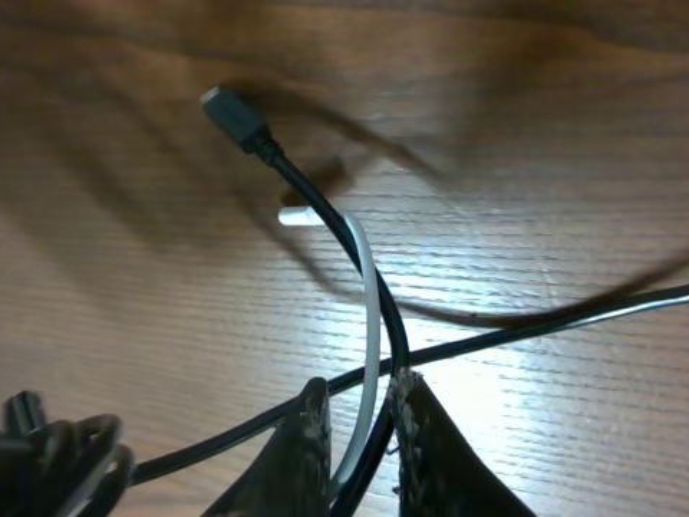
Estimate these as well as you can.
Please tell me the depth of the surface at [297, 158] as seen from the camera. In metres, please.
0.15 m.
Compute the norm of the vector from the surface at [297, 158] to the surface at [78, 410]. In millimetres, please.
176 mm.
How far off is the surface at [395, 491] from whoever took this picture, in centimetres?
18 cm.
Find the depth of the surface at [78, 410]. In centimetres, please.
23 cm.
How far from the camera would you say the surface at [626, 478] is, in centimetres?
15 cm.
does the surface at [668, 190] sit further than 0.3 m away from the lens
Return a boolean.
False
